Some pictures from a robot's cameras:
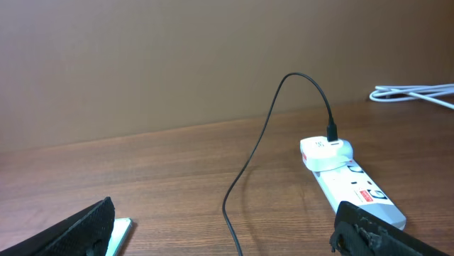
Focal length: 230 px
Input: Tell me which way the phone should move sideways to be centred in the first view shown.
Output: right
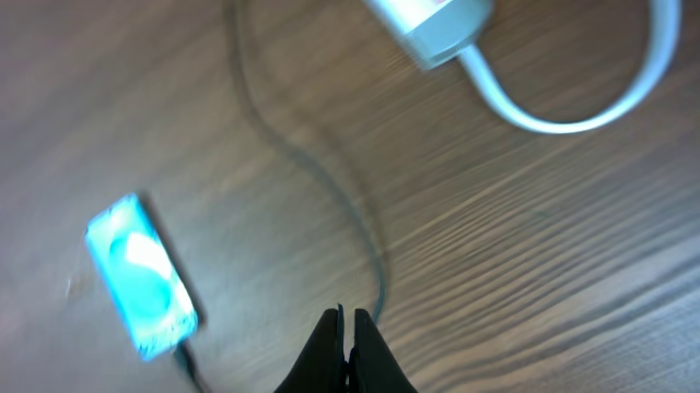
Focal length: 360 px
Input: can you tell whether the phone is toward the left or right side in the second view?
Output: left
